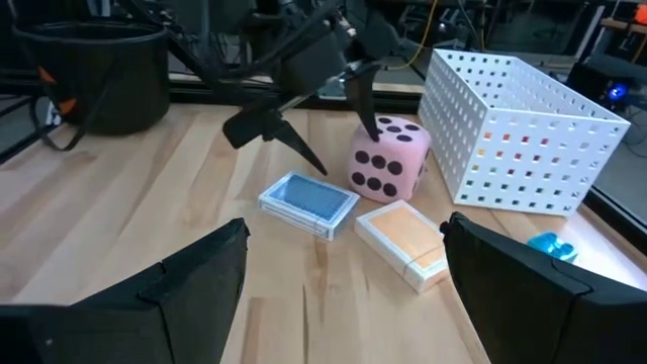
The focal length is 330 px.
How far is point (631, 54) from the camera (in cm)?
260.3
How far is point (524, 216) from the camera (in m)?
0.385
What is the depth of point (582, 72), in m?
2.749
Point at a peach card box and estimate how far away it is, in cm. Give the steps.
Location: (400, 234)
Edge pixels: (376, 210), (445, 277)
Apparent size = sqrt((445 - 376)^2 + (277 - 210)^2) = 96 px
True size ≈ 9.1 cm
Depth = focal length * true size / apparent size = 330 * 9.1 / 96 = 31.3 cm
